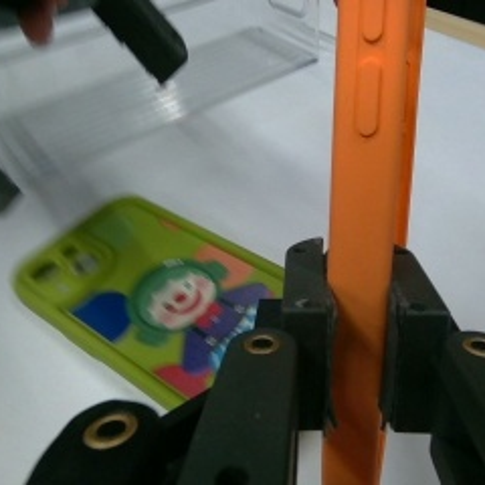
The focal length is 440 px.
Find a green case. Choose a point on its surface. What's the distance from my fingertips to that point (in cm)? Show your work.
Where the fingertips would meet: pixel (337, 268), depth ~ 11.2 cm
Green case: pixel (140, 283), depth ~ 19.8 cm
Forward = object depth - fingertip depth = 19.8 - 11.2 = 8.6 cm
Right of the fingertips ~ -8.2 cm
Down from the fingertips ~ 1.2 cm
Total distance = sqrt(forward**2 + right**2 + down**2) = sqrt(8.6**2 + (-8.2)**2 + 1.2**2) = 11.9 cm
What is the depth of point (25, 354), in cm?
18.9
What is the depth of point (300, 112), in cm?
31.4
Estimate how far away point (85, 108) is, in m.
0.324
